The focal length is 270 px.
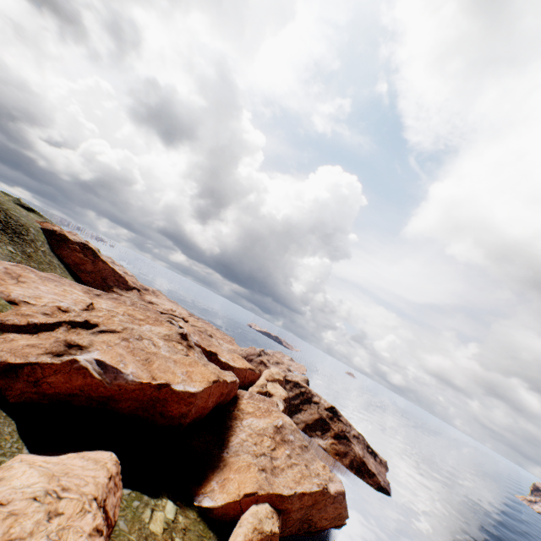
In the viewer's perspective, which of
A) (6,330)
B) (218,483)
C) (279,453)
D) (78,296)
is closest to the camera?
(6,330)

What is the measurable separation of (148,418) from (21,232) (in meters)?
44.5

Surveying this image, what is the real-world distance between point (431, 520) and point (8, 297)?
95.0 m

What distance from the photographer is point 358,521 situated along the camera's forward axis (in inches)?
1886

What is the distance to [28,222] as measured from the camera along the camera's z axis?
57906mm

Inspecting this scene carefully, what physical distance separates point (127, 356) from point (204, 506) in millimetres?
19891

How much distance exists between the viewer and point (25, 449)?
22.4 m

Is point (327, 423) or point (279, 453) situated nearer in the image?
point (279, 453)

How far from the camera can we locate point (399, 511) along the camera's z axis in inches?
2336

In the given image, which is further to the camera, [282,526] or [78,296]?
[78,296]

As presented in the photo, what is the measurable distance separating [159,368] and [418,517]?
6863cm

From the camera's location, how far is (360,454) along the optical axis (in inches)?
2685

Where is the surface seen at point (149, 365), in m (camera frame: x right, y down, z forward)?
(-17.26, 13.54, 38.50)

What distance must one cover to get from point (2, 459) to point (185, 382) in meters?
19.7

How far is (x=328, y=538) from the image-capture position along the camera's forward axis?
40156 millimetres

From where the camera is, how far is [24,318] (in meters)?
32.4

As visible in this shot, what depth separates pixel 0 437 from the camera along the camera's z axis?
21703 mm

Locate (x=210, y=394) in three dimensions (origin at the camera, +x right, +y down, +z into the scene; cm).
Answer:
(-916, 1877, 4100)

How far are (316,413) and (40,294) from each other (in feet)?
229

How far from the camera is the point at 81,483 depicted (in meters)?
20.5

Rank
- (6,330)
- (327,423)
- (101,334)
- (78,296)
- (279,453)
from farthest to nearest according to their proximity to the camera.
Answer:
(327,423), (78,296), (279,453), (101,334), (6,330)

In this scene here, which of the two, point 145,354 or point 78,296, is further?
point 78,296

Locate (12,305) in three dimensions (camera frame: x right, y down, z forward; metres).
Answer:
(-33.26, 4.52, 34.84)
